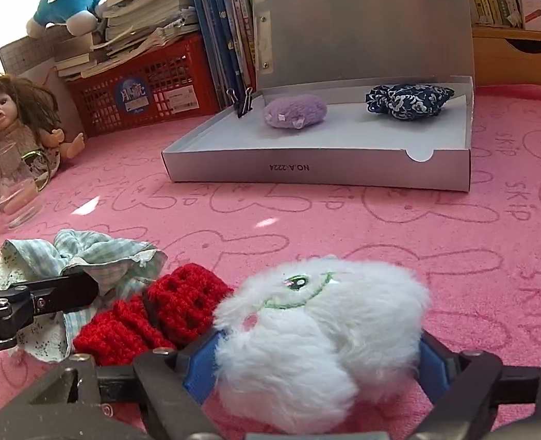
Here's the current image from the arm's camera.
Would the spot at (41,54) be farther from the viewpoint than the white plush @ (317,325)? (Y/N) Y
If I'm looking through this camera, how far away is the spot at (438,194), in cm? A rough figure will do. Its depth is about 27 centimeters.
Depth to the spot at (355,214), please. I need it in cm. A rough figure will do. Maybe 27 centimeters.
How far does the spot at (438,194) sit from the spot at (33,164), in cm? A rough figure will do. About 62 centimeters, straight-line.
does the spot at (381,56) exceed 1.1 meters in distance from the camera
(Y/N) N
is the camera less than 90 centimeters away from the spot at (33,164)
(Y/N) Y
